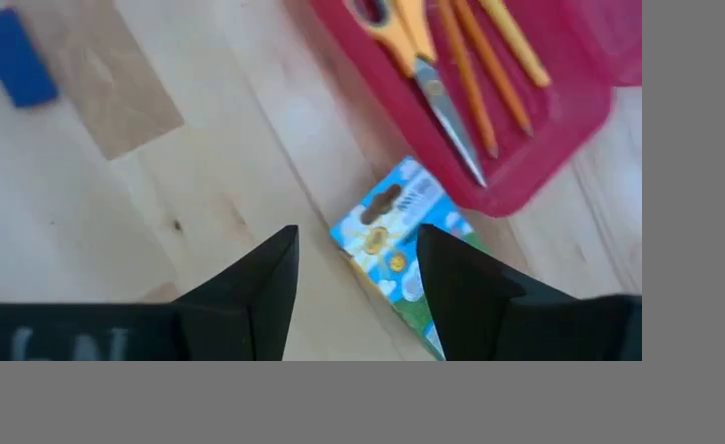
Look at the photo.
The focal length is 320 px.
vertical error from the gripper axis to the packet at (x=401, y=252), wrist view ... 5.2 centimeters down
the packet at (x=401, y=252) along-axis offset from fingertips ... 7.2 centimeters
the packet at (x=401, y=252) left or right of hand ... Right
